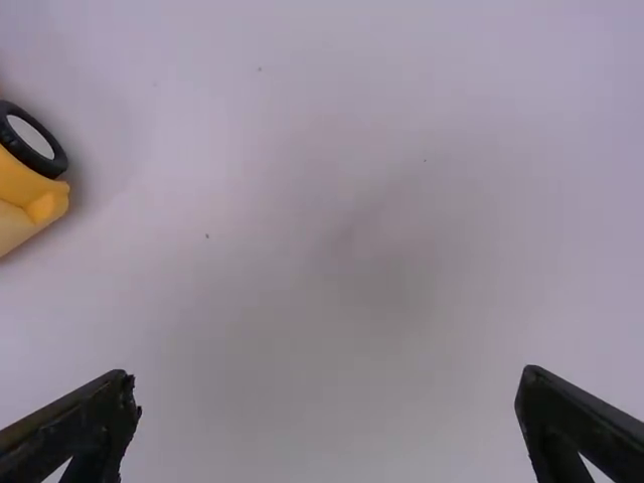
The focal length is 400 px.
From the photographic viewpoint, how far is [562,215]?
16.2cm

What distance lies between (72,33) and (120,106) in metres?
0.03

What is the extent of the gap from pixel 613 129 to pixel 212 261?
16.8cm

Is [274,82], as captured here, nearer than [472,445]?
Yes

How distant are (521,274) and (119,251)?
159 millimetres

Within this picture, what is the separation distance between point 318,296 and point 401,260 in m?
0.04

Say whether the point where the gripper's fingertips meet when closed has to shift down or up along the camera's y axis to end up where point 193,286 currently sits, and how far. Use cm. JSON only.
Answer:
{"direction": "up", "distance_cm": 2.0}

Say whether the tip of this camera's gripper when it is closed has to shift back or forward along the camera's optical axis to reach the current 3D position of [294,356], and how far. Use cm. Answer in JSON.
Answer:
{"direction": "forward", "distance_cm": 6.3}

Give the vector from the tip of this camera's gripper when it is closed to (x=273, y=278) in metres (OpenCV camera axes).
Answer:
(-0.020, -0.023, 0.057)

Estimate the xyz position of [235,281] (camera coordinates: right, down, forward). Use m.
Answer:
(-0.033, 0.013, 0.151)

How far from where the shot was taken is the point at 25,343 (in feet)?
0.48

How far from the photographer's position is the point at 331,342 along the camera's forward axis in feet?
0.52

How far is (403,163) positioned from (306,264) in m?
0.05

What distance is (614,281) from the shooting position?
0.17m

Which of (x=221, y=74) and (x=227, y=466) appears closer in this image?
(x=221, y=74)

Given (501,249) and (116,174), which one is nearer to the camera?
(116,174)

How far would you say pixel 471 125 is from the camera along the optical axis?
15.2cm

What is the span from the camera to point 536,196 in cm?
15.9

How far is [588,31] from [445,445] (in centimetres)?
17.9

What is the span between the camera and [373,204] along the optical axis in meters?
0.15

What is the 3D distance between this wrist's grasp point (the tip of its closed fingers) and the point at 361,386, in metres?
0.07

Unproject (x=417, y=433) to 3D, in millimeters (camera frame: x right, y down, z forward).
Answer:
(40, 81, 169)

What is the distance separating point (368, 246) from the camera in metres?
0.15

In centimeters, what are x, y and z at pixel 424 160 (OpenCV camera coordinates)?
(3.9, -3.3, 15.2)

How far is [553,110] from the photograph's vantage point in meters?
0.15
